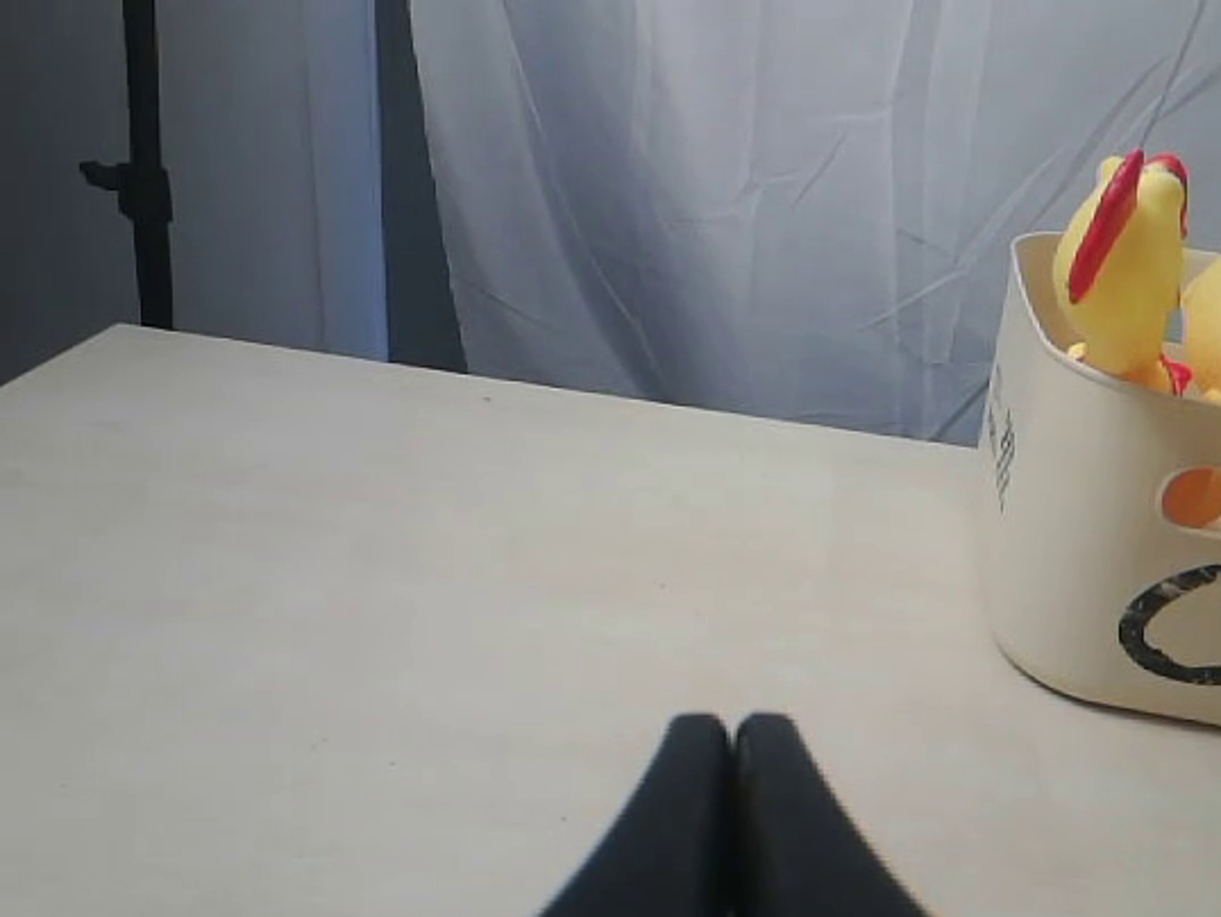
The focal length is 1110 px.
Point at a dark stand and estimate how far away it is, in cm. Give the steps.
Pixel: (148, 162)
Opposite edges: (80, 170), (161, 163)
Span in the image = sqrt((161 - 80)**2 + (170 - 163)**2) = 81 px
Physical span ~ 5.6 cm
Distance = focal length * physical span / span in the image = 1110 * 5.6 / 81 = 76.7 cm
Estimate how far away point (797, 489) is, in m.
0.619
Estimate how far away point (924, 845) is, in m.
0.389
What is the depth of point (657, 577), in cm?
52.1
